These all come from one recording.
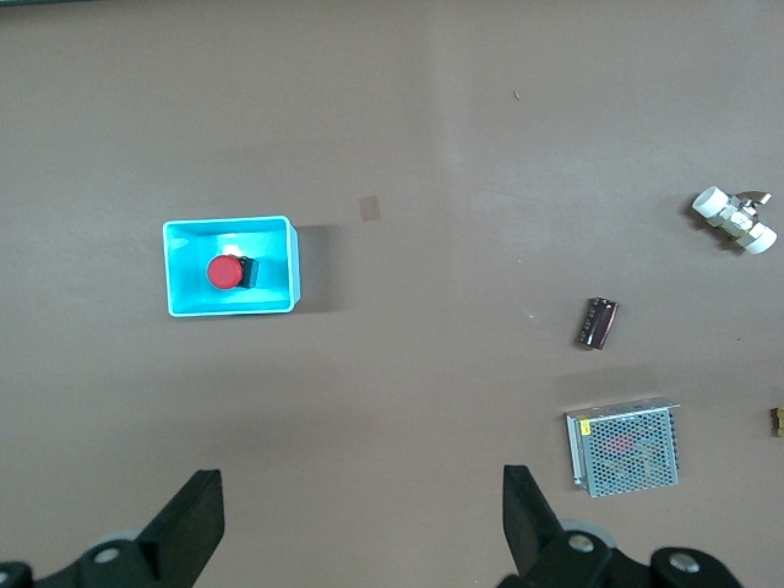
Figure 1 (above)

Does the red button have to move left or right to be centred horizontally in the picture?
Right.
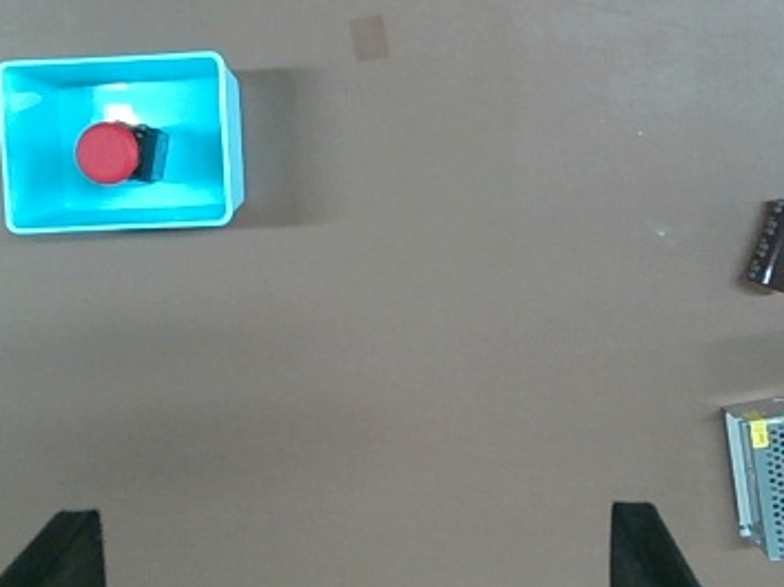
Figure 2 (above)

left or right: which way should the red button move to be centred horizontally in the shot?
Right.
